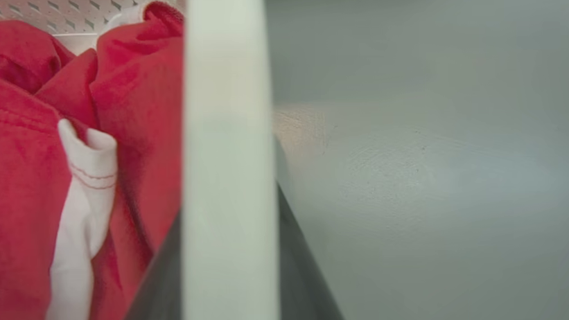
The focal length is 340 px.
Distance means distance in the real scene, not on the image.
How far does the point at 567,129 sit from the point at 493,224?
0.06m

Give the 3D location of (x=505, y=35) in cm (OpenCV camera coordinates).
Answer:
(10.8, -6.1, 17.9)

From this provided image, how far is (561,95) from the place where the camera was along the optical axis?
0.18m

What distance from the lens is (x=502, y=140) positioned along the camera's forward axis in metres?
0.18

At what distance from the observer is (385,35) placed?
0.618ft

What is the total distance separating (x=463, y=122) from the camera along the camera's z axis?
0.18m

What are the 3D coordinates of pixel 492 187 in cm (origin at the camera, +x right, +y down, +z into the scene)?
(10.1, 1.3, 17.7)

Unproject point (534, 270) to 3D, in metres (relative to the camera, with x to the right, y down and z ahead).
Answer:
(0.122, 0.054, 0.178)

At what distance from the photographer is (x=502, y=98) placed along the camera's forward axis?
0.584ft

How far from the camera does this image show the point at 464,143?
0.18 m

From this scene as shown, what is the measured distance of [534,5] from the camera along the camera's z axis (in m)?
0.18

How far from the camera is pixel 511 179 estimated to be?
0.579ft

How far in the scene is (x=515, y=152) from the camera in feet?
0.58
